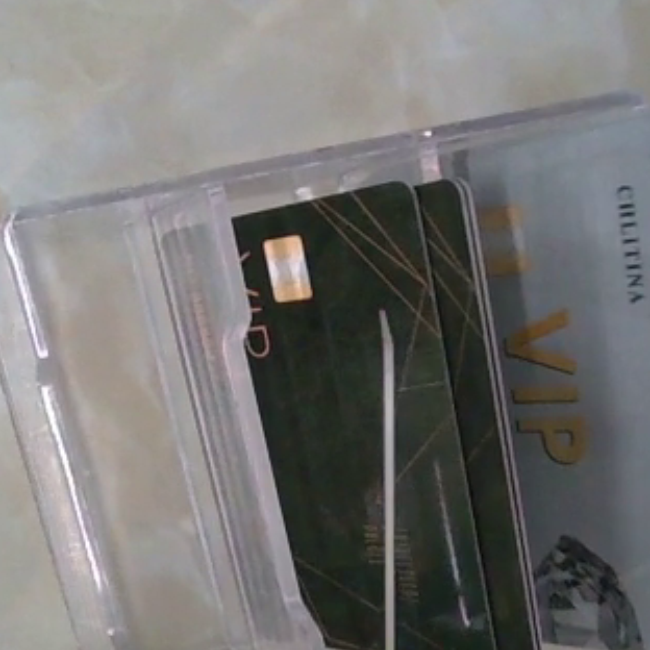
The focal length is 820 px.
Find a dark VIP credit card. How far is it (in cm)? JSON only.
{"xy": [332, 261], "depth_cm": 12.8}
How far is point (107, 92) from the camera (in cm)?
16.7
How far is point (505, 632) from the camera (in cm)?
13.5
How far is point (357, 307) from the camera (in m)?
0.129
